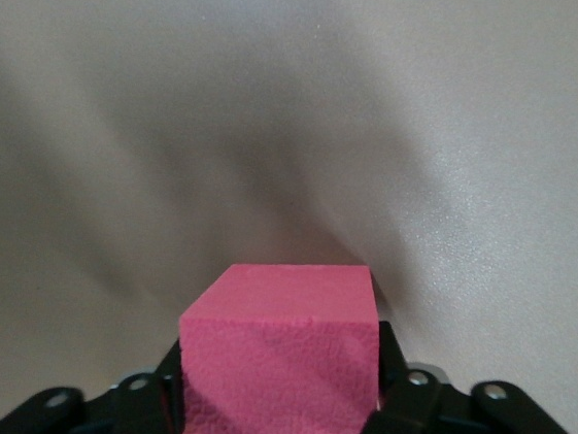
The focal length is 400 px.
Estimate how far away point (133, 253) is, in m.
0.18
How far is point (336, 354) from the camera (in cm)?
11.5
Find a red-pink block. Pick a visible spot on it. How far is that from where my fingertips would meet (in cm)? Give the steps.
Where the fingertips would meet: at (289, 337), depth ≈ 16.4 cm
Red-pink block: at (279, 339), depth ≈ 11.5 cm
Forward = object depth - fingertip depth = 11.5 - 16.4 = -4.9 cm
Right of the fingertips ≈ 0.0 cm
Down from the fingertips ≈ -1.7 cm
Straight-line distance = √(forward² + right² + down²) = √((-4.9)² + 0.0² + (-1.7)²) = 5.2 cm
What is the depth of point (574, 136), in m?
0.16
